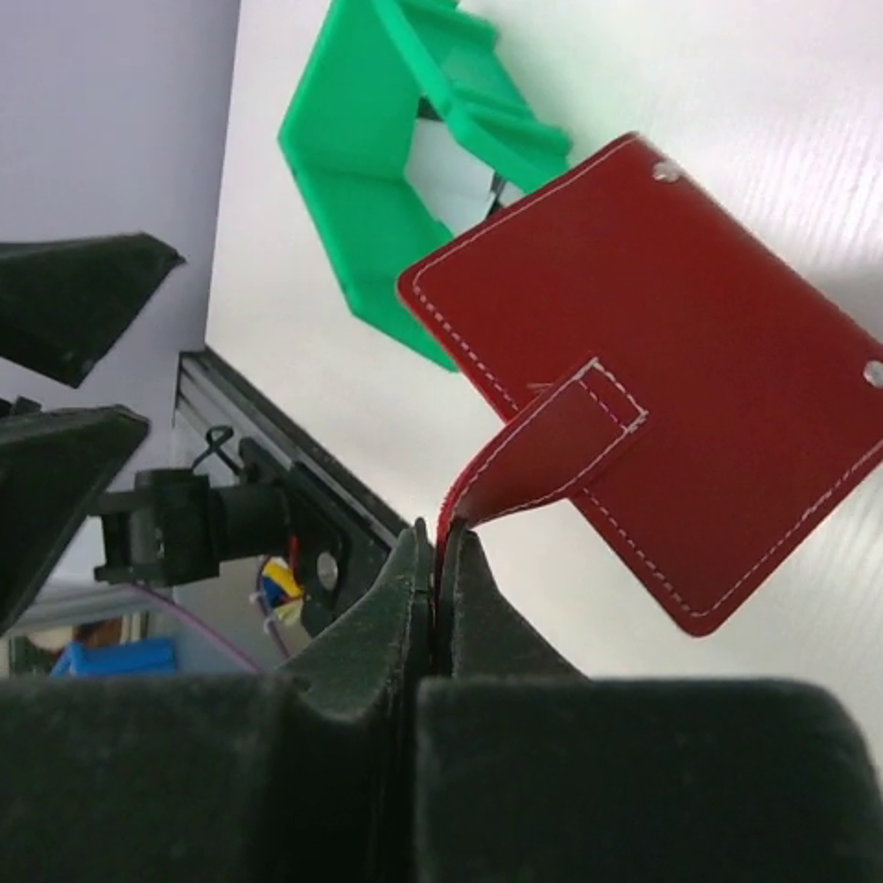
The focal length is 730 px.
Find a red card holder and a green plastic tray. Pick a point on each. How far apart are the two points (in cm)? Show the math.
Red card holder: at (681, 389), depth ~ 16.7 cm
Green plastic tray: at (356, 76), depth ~ 40.3 cm
Difference in the image plane ~ 22.5 cm
Depth difference = 40.3 - 16.7 = 23.6 cm
Total distance = sqrt(difference in the image plane**2 + depth difference**2) = sqrt(22.5**2 + 23.6**2) = 32.6 cm
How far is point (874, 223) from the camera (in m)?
0.257
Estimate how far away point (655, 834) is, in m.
0.029
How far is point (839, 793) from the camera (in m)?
0.030
